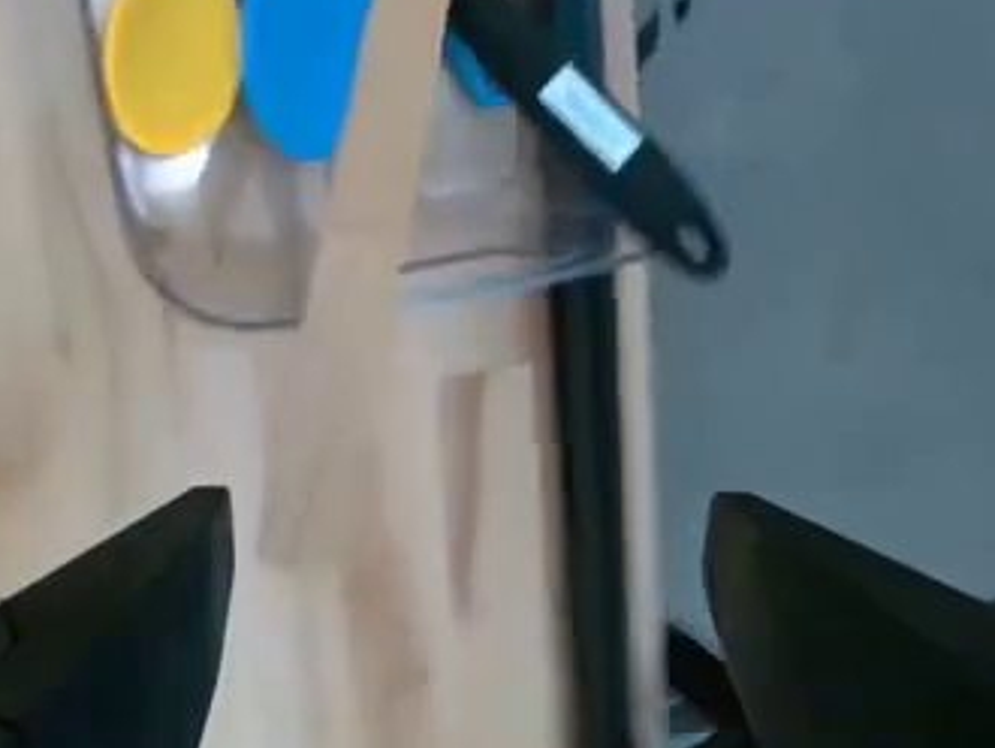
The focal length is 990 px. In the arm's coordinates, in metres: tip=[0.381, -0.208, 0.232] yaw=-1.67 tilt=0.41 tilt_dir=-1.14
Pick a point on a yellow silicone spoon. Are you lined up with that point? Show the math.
Yellow silicone spoon: pixel (170, 25)
Going straight down, the gripper lands at: (158, 311)
Gap right in the image ≈ 0.003 m
Gap up in the image ≈ 0.091 m
Image right, in the arm's axes = (cos(yaw), sin(yaw)) = (cos(-1.67), sin(-1.67)) = (-0.099, -0.995)
Image up, in the arm's axes = (-sin(yaw), cos(yaw)) = (0.995, -0.099)
Move = gap right · image right + gap up · image up = 0.003 · (-0.099, -0.995) + 0.091 · (0.995, -0.099) = (0.090, -0.012) m
Target = tip + move = (0.381, -0.208) + (0.090, -0.012) = (0.471, -0.220) m
Length of the move = √(0.090² + (-0.012)²) = 0.091 m
Lined up (within 0.02 m)? 0.091 ≥ 0.02, so no
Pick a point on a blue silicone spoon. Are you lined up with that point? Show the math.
Blue silicone spoon: pixel (315, 37)
Going straight down, the gripper lands at: (158, 311)
Gap right in the image ≈ 0.047 m
Gap up in the image ≈ 0.088 m
Image right, in the arm's axes = (cos(yaw), sin(yaw)) = (cos(-1.67), sin(-1.67)) = (-0.099, -0.995)
Image up, in the arm's axes = (-sin(yaw), cos(yaw)) = (0.995, -0.099)
Move = gap right · image right + gap up · image up = 0.047 · (-0.099, -0.995) + 0.088 · (0.995, -0.099) = (0.083, -0.055) m
Target = tip + move = (0.381, -0.208) + (0.083, -0.055) = (0.464, -0.263) m
Length of the move = √(0.083² + (-0.055)²) = 0.100 m
Lined up (within 0.02 m)? 0.100 ≥ 0.02, so no
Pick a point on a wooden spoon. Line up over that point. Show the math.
Wooden spoon: pixel (375, 134)
Going straight down, the gripper lands at: (158, 311)
Gap right in the image ≈ 0.039 m
Gap up in the image ≈ 0.053 m
Image right, in the arm's axes = (cos(yaw), sin(yaw)) = (cos(-1.67), sin(-1.67)) = (-0.099, -0.995)
Image up, in the arm's axes = (-sin(yaw), cos(yaw)) = (0.995, -0.099)
Move = gap right · image right + gap up · image up = 0.039 · (-0.099, -0.995) + 0.053 · (0.995, -0.099) = (0.049, -0.044) m
Target = tip + move = (0.381, -0.208) + (0.049, -0.044) = (0.430, -0.252) m
Length of the move = √(0.049² + (-0.044)²) = 0.066 m
Lined up before the move (within 0.02 m)? 0.066 ≥ 0.02, so no
